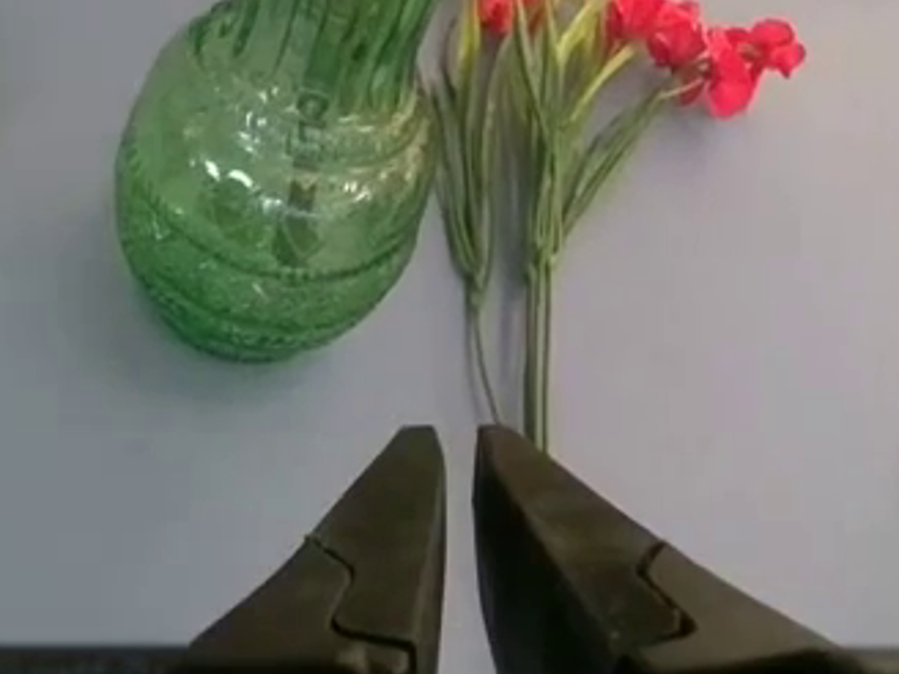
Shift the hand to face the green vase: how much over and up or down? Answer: Left: 2.9 cm, up: 2.9 cm
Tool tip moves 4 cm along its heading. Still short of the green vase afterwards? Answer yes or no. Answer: Yes
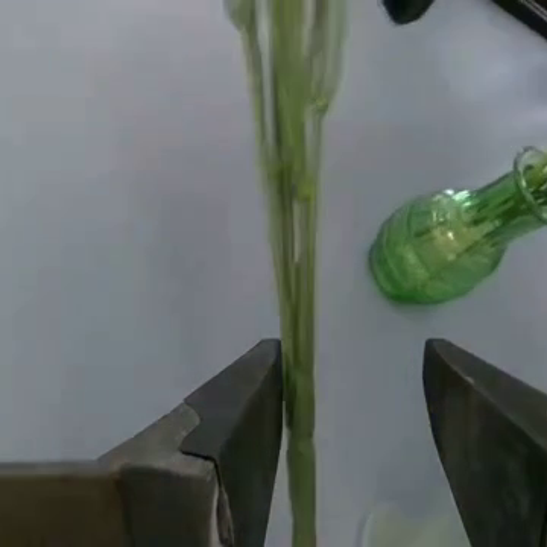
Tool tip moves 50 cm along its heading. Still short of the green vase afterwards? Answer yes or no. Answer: No
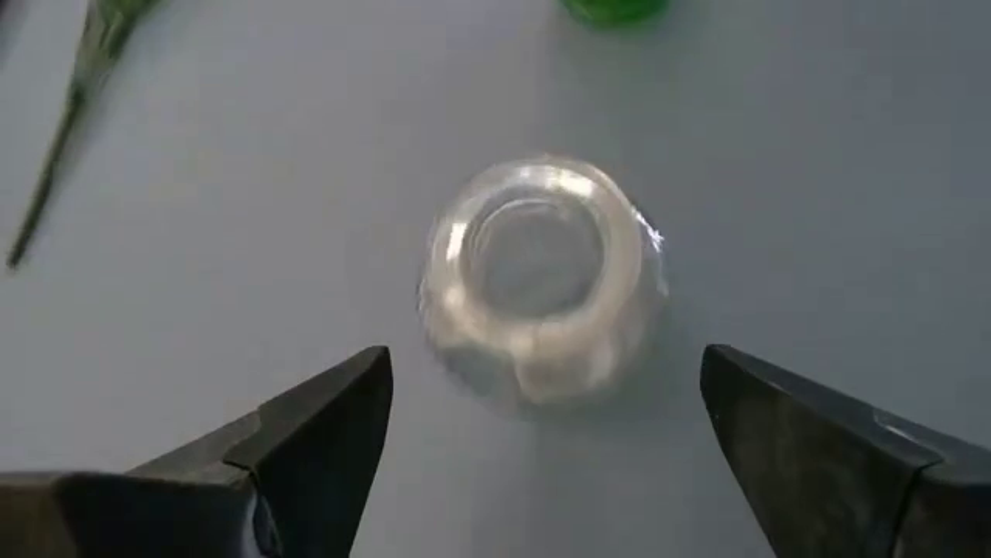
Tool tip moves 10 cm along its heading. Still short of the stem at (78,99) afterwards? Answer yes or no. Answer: Yes
